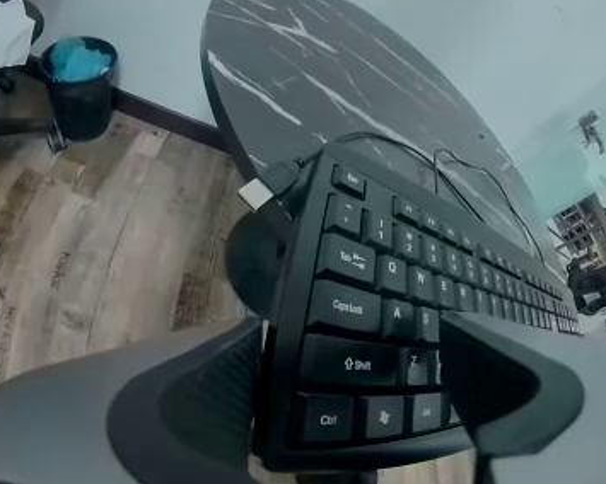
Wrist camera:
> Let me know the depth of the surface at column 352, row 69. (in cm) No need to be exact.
25 cm
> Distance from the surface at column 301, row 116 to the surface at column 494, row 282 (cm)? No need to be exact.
17 cm
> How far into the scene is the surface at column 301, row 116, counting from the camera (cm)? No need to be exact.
17 cm
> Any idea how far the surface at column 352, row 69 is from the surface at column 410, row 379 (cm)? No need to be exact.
30 cm
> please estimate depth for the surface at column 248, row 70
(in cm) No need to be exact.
16 cm
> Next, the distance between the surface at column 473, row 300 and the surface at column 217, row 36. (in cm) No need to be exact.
26 cm
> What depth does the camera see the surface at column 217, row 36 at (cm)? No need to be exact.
16 cm
